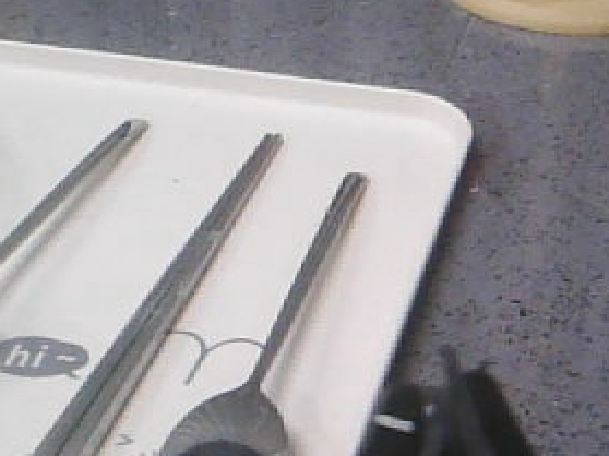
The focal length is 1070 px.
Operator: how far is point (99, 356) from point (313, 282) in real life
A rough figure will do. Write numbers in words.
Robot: Eight centimetres
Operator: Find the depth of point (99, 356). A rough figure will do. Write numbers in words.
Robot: Thirty-six centimetres
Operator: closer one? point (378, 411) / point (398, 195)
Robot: Point (378, 411)
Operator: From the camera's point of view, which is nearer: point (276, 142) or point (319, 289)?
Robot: Point (319, 289)
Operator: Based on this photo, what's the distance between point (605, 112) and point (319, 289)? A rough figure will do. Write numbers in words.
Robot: Eighteen centimetres
